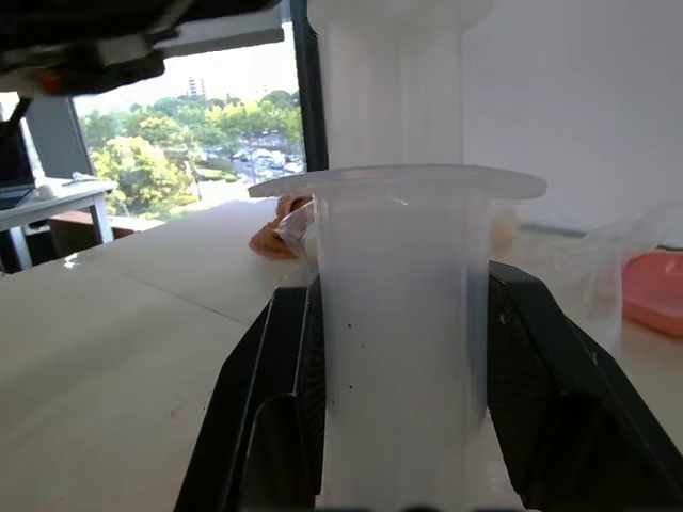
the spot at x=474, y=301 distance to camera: 81 millimetres
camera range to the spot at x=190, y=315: 460 millimetres
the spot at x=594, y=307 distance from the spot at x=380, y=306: 342 millimetres
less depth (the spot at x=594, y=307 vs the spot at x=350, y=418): the spot at x=350, y=418
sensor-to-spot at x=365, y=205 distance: 80 millimetres
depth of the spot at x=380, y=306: 81 millimetres
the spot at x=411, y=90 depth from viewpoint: 84 millimetres
